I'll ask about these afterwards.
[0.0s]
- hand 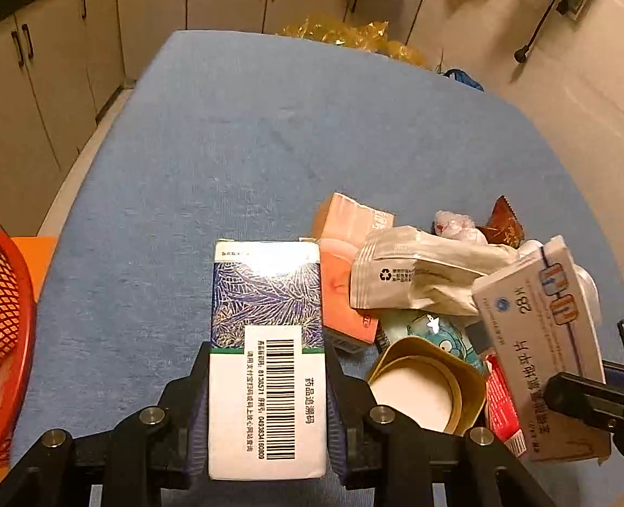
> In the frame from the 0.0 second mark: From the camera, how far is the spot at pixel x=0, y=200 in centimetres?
I'd say 66.0 centimeters.
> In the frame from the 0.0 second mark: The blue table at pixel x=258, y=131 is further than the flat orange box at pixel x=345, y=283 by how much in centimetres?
Depth difference is 10.4 centimeters.
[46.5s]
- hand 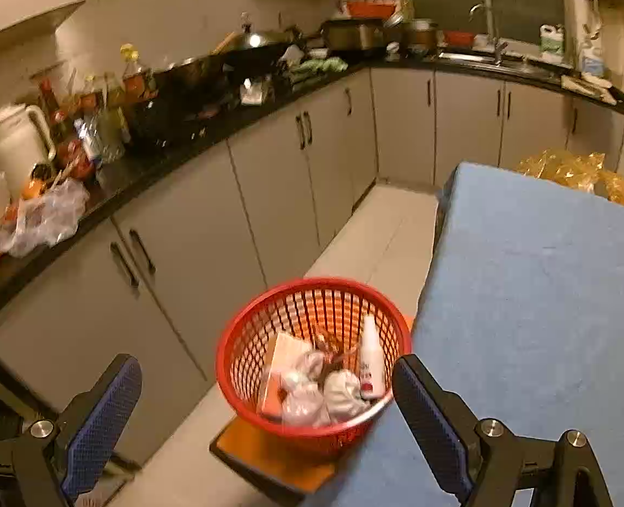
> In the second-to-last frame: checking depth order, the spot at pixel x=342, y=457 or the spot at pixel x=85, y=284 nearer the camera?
The spot at pixel x=342, y=457 is closest.
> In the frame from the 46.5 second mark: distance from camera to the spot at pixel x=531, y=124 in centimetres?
About 134.2 centimeters from the camera.
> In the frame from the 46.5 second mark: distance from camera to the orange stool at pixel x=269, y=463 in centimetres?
It's 40.3 centimeters away.
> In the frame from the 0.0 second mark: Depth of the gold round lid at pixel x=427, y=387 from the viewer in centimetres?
17.3 centimeters, roughly.
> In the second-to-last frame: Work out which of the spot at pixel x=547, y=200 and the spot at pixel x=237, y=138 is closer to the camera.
Closer: the spot at pixel x=237, y=138
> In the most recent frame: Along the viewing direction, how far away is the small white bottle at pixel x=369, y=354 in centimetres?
Its depth is about 37.4 centimeters.
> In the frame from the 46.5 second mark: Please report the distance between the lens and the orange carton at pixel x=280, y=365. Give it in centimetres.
It's roughly 37.4 centimeters from the lens.
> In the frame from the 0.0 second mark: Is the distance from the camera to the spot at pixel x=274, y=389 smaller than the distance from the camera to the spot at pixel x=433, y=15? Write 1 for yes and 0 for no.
1
